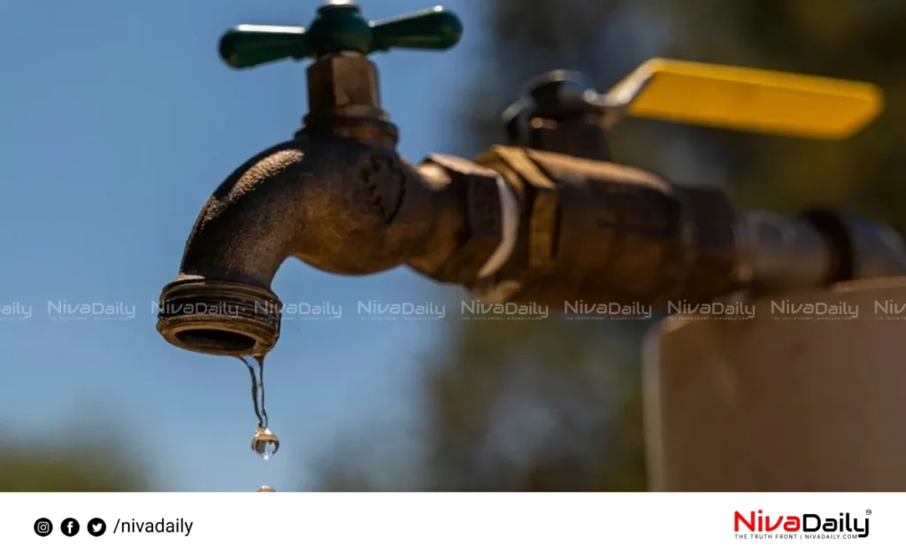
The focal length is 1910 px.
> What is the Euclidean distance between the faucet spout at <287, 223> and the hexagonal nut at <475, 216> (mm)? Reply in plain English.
A string stretched from the faucet spout at <287, 223> to the hexagonal nut at <475, 216> would measure 53 mm.
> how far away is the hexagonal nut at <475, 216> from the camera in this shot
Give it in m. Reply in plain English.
The distance from the camera to the hexagonal nut at <475, 216> is 0.436 m.
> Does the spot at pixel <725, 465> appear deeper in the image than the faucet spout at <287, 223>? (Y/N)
Y
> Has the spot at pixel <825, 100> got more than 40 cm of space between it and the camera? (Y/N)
Y
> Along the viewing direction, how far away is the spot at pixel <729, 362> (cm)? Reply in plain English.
From the lens, the spot at pixel <729, 362> is about 48.6 cm away.
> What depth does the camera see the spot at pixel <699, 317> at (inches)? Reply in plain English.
The spot at pixel <699, 317> is at a depth of 19.5 in.
